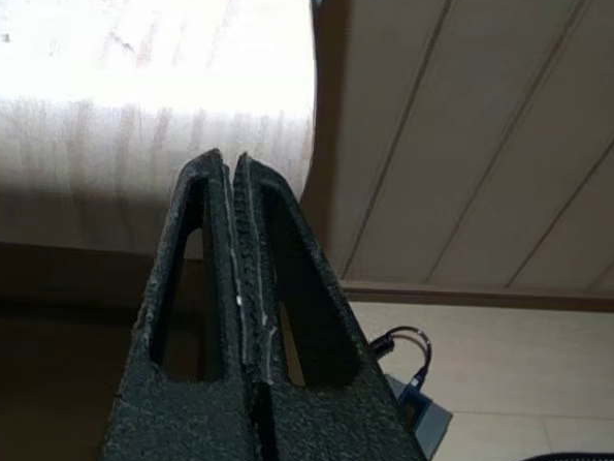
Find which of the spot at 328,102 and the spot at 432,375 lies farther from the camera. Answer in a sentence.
That would be the spot at 432,375.

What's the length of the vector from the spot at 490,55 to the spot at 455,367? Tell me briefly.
Looks like 49.4cm.

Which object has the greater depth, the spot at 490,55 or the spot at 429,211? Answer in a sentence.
The spot at 429,211 is the more distant one.

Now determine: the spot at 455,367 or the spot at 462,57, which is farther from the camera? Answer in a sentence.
That would be the spot at 455,367.

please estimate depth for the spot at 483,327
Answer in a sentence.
It's about 103.6cm away.

